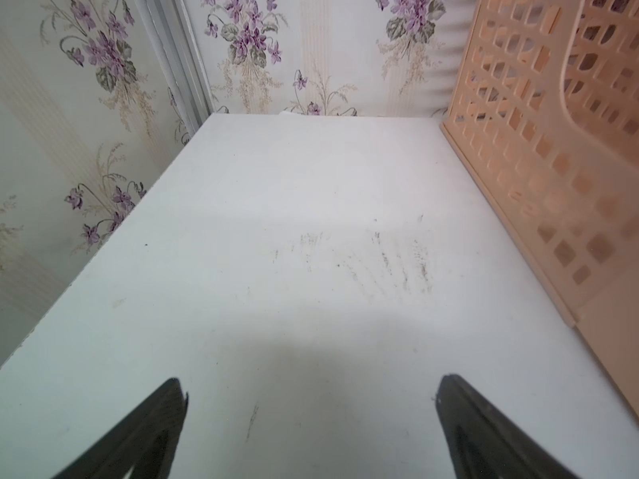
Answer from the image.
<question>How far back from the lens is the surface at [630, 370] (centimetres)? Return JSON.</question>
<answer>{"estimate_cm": 15.0}</answer>
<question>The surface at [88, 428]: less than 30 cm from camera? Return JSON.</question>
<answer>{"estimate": true}</answer>
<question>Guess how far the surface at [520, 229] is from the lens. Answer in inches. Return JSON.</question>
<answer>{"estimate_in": 8.9}</answer>
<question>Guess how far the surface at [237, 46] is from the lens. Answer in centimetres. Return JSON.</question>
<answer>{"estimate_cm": 38.8}</answer>
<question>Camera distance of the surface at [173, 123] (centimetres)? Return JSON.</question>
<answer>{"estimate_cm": 40.8}</answer>
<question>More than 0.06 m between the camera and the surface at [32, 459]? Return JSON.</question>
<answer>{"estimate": true}</answer>
